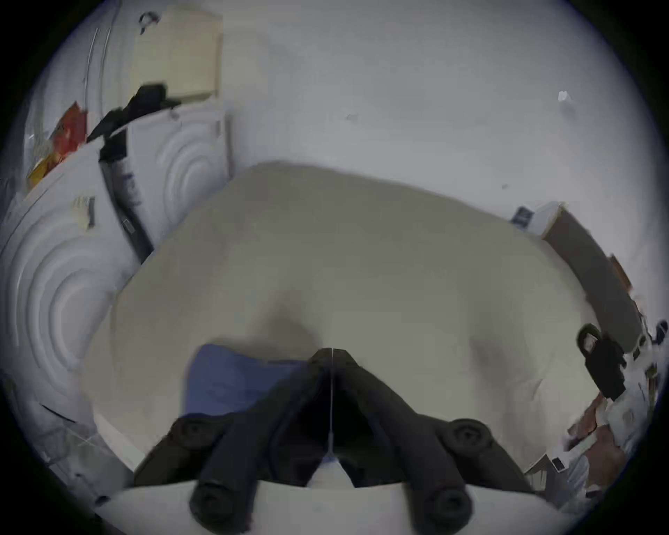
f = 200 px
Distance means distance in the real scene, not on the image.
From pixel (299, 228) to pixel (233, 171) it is seven hundred ninety-eight millimetres.
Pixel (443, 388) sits two hundred fifty-eight millimetres from the camera.
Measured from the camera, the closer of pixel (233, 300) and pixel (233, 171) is pixel (233, 300).
